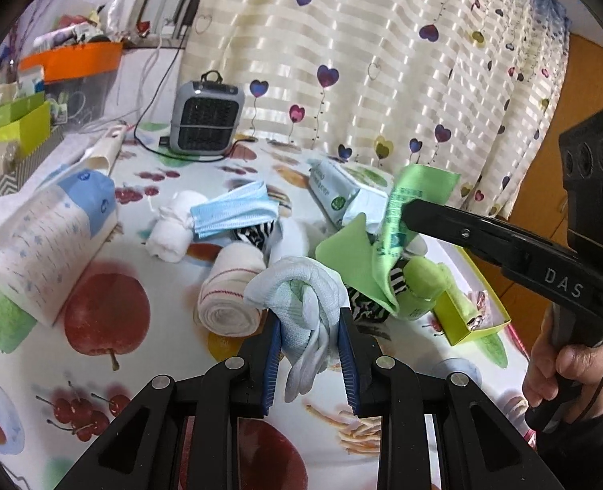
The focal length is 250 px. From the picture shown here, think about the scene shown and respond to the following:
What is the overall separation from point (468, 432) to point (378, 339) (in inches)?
7.65

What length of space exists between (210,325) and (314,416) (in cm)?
10.1

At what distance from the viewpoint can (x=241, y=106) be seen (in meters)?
0.371

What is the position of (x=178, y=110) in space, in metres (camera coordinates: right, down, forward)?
(-0.195, -0.214, 0.315)

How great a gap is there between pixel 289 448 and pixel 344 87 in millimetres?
738

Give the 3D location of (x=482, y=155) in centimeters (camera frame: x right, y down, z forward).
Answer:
(73.0, -37.2, 75.7)

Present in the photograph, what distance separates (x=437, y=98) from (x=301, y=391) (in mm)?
802

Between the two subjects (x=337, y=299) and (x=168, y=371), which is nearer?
(x=337, y=299)

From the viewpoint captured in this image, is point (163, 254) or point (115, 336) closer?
point (115, 336)

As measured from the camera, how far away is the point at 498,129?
66.8 centimetres

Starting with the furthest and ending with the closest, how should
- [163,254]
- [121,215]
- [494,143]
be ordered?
[494,143]
[121,215]
[163,254]

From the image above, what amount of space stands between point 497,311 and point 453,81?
28.70 inches

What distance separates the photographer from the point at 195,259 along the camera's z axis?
0.227m

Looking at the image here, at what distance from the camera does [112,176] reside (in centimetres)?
27.1

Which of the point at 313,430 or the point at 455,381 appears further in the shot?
the point at 313,430

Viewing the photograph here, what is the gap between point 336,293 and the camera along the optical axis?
0.111 meters

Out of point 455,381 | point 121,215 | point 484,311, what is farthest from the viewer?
point 484,311

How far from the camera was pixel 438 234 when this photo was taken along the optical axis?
12.3cm

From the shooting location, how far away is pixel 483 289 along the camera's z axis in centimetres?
34.2

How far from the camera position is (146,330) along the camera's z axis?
0.508 feet

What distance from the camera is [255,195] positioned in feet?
0.767

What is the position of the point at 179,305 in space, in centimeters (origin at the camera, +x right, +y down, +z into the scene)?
(-10.2, 5.0, 18.3)

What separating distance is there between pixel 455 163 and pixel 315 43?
668 mm
